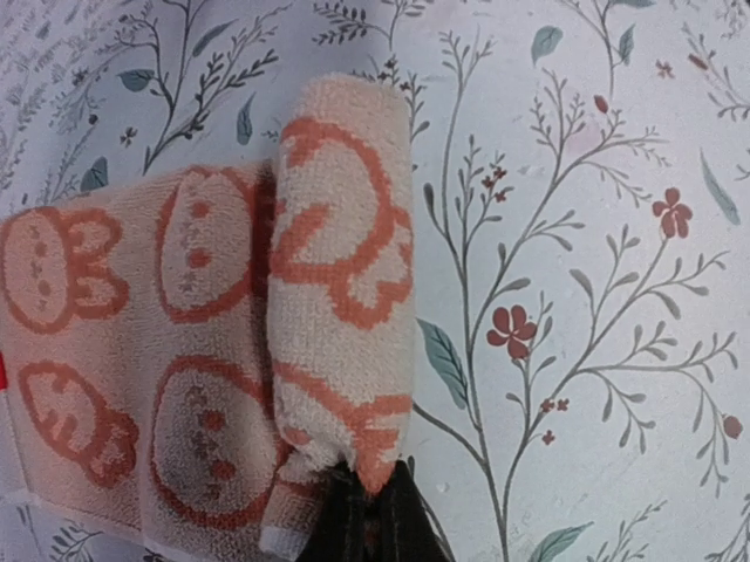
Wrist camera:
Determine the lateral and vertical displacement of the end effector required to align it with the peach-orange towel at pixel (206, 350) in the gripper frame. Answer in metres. left by 0.047, then up by 0.023
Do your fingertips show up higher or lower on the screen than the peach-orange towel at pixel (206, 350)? Lower
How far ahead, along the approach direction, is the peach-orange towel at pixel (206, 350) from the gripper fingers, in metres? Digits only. 0.023
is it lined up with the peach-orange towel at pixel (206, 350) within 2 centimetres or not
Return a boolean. False
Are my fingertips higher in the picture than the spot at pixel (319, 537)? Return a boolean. True
